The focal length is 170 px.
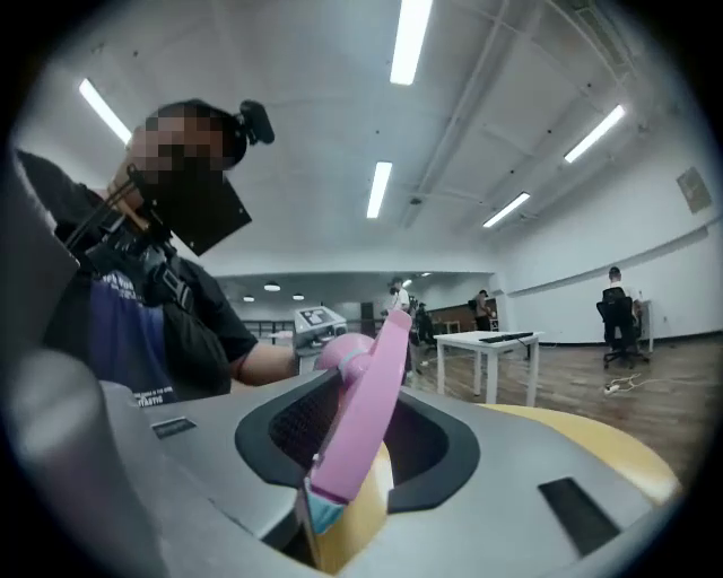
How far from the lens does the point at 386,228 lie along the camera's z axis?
4.591 m

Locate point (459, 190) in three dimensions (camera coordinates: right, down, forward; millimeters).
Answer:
(2258, -2249, 3249)

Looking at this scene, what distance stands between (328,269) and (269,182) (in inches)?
96.36

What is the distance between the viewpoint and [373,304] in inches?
244.39

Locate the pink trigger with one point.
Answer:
(368, 391)

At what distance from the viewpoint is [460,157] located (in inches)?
95.70

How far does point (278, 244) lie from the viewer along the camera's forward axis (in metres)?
4.348

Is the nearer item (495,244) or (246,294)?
(495,244)

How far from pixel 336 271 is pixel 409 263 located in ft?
6.435

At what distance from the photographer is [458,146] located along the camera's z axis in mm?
2035

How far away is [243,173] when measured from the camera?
106.53 inches

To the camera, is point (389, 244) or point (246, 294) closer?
point (389, 244)

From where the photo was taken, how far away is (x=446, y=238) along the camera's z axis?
4676 mm

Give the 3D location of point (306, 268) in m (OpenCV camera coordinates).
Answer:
(-1.369, -0.536, 4.265)

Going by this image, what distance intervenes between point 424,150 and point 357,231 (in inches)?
100.86

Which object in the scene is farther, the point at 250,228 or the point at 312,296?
the point at 312,296

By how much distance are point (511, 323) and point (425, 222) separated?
13.286 ft

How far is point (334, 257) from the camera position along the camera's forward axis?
4.349m
